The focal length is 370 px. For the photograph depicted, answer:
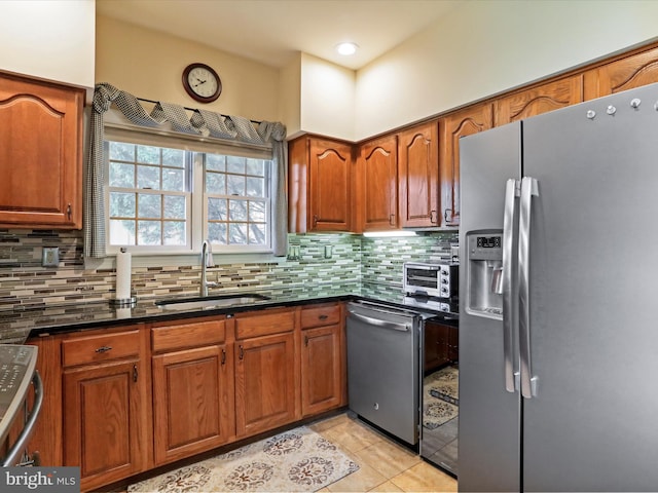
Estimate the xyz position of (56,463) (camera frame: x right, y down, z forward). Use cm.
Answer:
(-127, 101, 174)

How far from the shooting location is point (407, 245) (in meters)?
3.06

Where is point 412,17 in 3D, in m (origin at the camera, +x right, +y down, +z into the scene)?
(0.54, -1.48, 2.42)

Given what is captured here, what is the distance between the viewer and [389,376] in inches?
93.7

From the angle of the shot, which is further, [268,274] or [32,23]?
[268,274]

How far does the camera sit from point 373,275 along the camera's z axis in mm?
3406

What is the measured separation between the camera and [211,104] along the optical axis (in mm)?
2793

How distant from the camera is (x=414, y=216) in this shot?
2633mm

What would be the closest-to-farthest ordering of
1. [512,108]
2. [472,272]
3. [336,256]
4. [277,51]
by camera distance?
1. [472,272]
2. [512,108]
3. [277,51]
4. [336,256]

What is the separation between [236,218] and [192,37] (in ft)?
4.33

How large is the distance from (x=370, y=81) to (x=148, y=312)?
2327 mm

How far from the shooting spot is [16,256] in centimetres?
214

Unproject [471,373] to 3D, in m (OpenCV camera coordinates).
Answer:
(0.62, 0.55, 1.64)

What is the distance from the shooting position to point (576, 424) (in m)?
1.27

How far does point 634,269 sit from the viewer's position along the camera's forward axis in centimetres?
114

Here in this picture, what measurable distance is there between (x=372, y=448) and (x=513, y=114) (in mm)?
2153

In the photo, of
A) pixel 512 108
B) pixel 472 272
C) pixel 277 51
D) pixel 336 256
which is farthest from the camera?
pixel 336 256

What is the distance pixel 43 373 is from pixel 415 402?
75.7 inches

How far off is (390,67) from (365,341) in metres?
2.02

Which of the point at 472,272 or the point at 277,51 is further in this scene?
the point at 277,51

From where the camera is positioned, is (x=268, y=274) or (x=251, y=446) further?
(x=268, y=274)

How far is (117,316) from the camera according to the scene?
6.29 ft

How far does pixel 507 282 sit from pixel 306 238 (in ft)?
6.80
